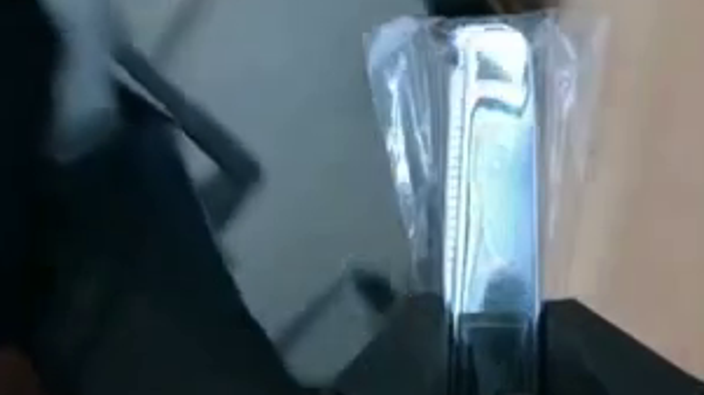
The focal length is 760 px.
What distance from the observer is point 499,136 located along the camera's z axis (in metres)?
0.107

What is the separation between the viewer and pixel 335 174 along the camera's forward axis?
60.70 inches

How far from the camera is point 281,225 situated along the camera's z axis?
1.531 m

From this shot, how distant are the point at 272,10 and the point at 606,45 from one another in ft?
6.119

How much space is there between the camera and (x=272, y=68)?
189.3cm

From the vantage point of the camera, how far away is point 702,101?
24.6 centimetres

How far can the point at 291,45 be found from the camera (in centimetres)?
191.8

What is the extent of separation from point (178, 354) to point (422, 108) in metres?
0.593

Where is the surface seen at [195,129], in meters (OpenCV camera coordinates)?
(-0.177, -0.078, 0.888)

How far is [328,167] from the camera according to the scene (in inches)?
61.78

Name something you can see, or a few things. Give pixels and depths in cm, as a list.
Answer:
- shiny silver foil tube (485,216): 10.5 cm

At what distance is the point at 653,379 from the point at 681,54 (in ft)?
0.710

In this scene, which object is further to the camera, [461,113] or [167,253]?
[167,253]

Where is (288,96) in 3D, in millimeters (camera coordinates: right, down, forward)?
(-143, -234, 1790)

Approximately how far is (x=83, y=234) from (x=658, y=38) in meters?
0.622

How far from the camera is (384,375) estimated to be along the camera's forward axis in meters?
0.079

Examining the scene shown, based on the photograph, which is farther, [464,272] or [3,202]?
[3,202]

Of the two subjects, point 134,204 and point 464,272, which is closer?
point 464,272
